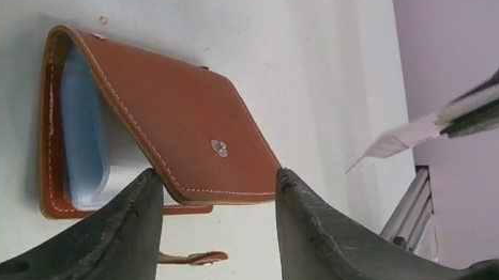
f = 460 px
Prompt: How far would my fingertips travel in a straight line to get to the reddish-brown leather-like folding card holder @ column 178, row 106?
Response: The reddish-brown leather-like folding card holder @ column 178, row 106 lies roughly 4.2 cm from the fingertips.

